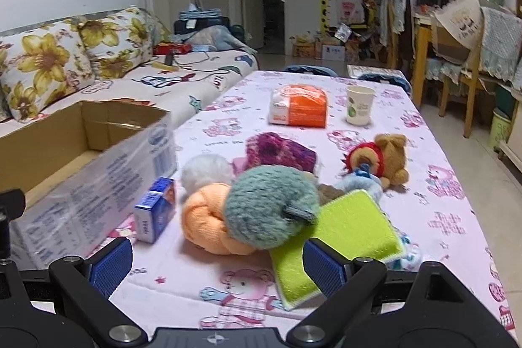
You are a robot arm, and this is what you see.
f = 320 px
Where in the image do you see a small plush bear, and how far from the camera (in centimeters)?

(379, 161), 38.0 cm

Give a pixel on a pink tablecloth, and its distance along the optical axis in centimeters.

(442, 212), 33.1 cm

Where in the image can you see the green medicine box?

I can't answer that: there isn't a green medicine box in the photo.

